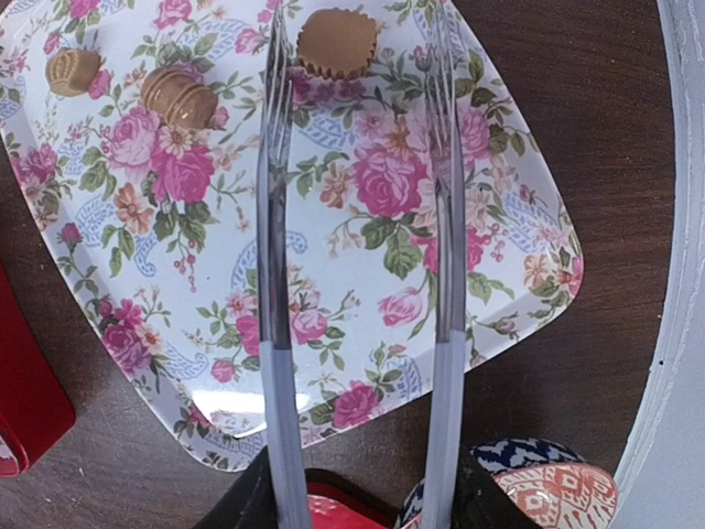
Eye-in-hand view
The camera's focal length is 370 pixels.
**Question:** If this photo were flipped horizontally, which side would the red box @ (x=50, y=410) be on, left or right?
**Answer:** Right

**Question:** Rotating the image by a half turn, which half holds the red box @ (x=50, y=410), left or right?
**Answer:** Right

**Question:** Which half of the photo would a careless crop have to discard to lose the part of the floral tray @ (x=140, y=203), right or left?
**Answer:** Left

